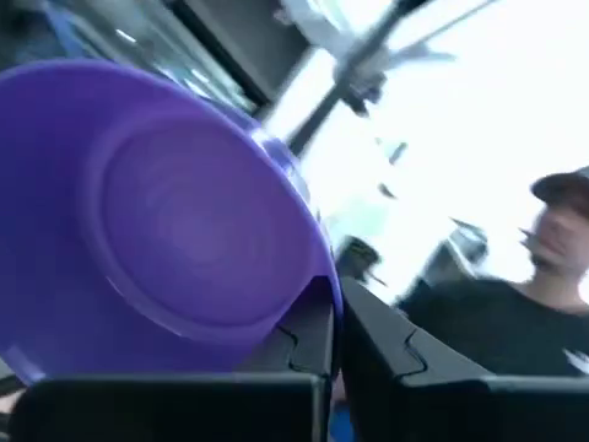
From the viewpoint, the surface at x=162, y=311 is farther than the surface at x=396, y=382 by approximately 10.5 centimeters.
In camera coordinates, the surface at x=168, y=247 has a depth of 15.3 centimeters.
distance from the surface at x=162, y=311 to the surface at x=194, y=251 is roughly 3.3 centimeters
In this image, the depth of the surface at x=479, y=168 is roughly 295.8 centimeters.
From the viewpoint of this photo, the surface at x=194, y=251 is 15.1 centimeters away.
